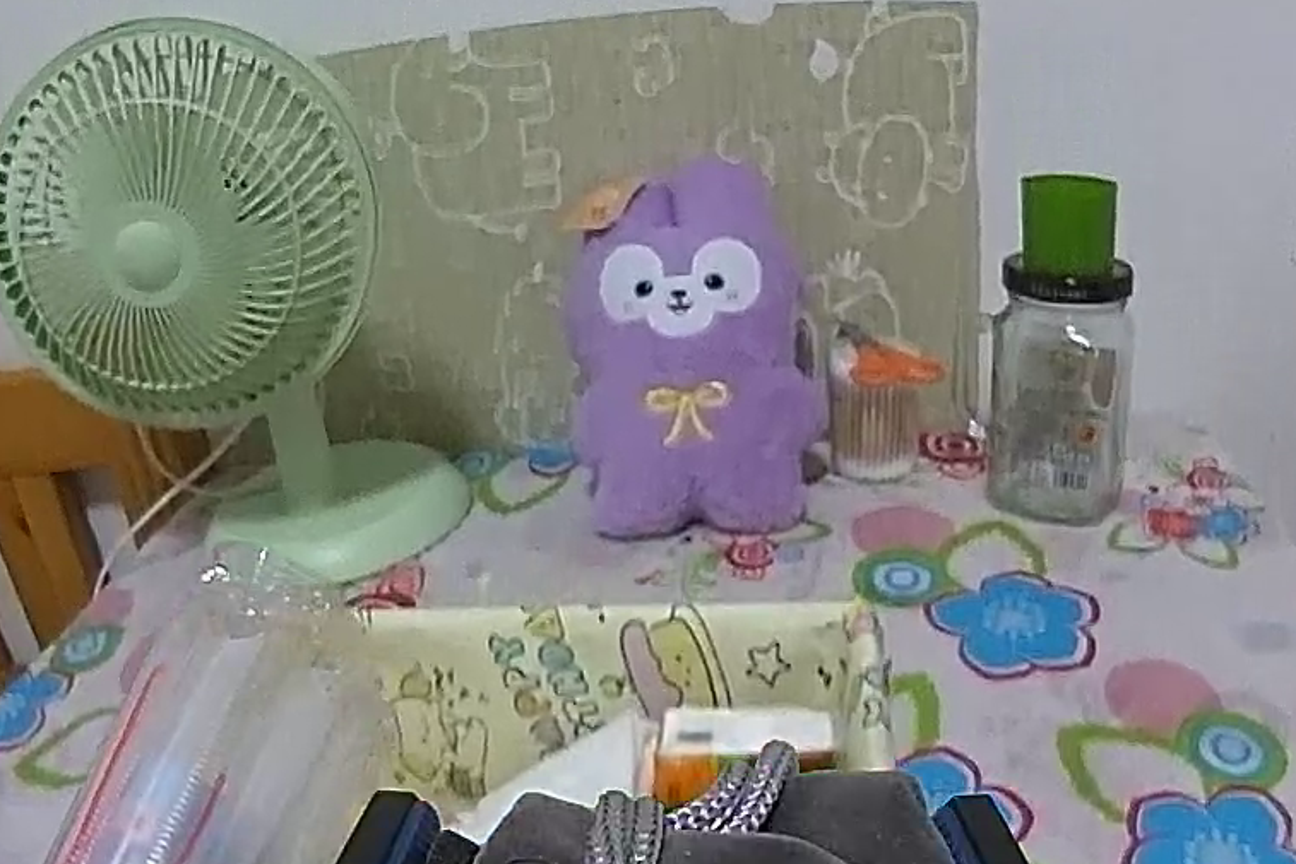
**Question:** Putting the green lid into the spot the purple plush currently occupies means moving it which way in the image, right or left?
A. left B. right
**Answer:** A.

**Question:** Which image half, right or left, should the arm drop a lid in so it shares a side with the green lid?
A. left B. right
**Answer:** B.

